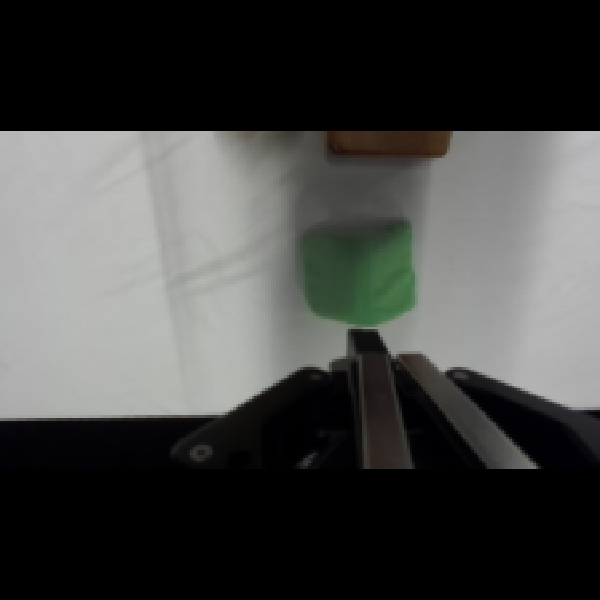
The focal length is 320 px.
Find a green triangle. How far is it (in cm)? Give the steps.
Position in the image: (357, 271)
Opposite edges: (304, 281), (413, 270)
Size in the image = sqrt((413 - 304)^2 + (281 - 270)^2) = 110 px
Physical size ≈ 9.7 cm
Depth = focal length * physical size / size in the image = 320 * 9.7 / 110 = 28.2 cm
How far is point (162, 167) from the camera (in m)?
0.276
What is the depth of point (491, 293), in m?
0.310
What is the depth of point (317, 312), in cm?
30.6
